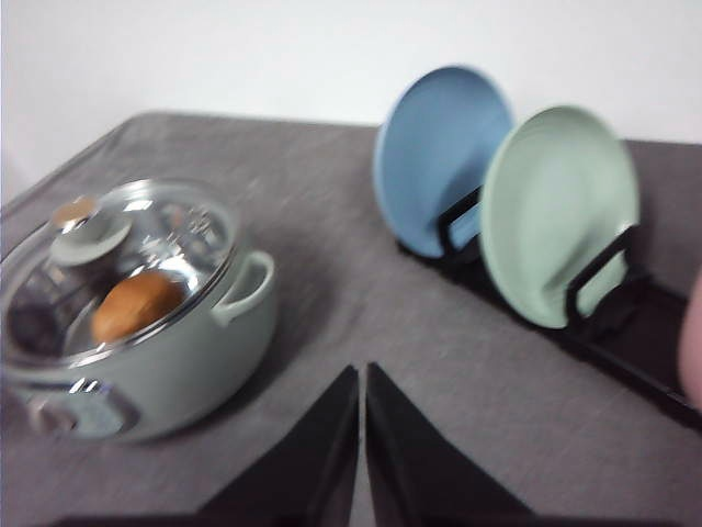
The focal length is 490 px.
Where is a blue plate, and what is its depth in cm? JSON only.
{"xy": [440, 137], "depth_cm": 53.9}
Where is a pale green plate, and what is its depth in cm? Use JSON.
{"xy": [559, 197], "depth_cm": 47.3}
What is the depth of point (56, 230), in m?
0.415
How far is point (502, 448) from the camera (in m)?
0.407
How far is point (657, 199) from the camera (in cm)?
58.6
